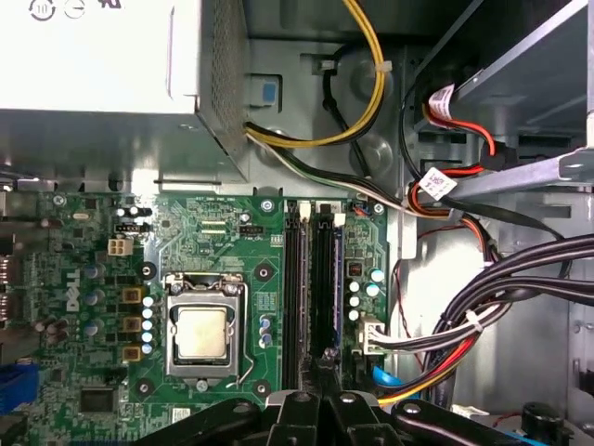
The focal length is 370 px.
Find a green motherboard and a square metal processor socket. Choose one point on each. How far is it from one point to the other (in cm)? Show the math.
Green motherboard: pixel (124, 265), depth ≈ 23.5 cm
Square metal processor socket: pixel (200, 336), depth ≈ 23.2 cm
Difference across the image ≈ 6.7 cm
Depth difference = 23.5 - 23.2 = 0.3 cm
Total distance = √(difference across the image² + depth difference²) = √(6.7² + 0.3²) = 6.7 cm
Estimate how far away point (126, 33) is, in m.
0.096
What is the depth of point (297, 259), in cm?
23.6
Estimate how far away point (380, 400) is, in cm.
20.2
